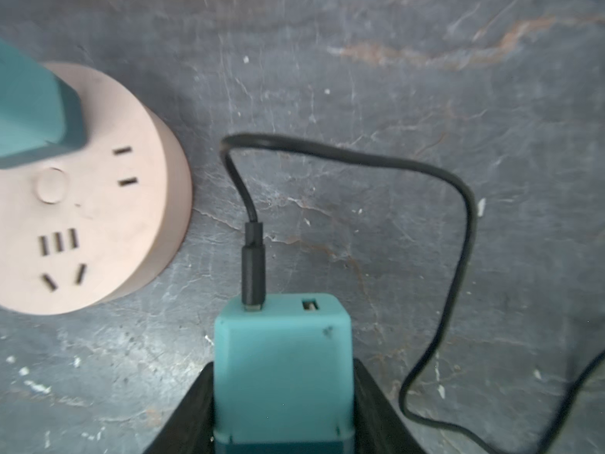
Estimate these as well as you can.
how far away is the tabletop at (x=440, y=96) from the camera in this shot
0.143 metres.
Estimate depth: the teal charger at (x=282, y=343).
0.072 metres.
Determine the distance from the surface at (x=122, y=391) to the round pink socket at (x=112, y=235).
0.080 metres.
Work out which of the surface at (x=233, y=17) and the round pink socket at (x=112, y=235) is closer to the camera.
The round pink socket at (x=112, y=235).
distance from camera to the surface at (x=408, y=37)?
0.143 metres.
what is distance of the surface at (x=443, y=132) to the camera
0.142 metres.
